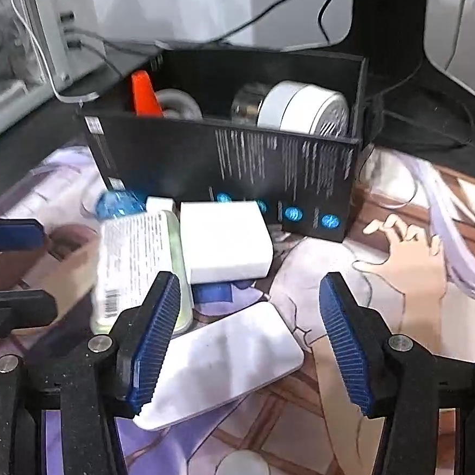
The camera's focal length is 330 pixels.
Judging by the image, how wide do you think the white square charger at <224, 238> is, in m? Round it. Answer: about 0.05 m
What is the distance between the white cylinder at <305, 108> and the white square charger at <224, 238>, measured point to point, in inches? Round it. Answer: about 4 in
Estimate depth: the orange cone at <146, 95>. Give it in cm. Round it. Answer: about 19 cm
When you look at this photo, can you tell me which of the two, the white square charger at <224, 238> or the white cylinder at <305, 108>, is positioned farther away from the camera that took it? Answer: the white cylinder
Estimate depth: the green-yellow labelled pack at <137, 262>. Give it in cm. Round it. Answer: about 17 cm
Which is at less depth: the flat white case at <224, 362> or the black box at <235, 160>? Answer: the flat white case
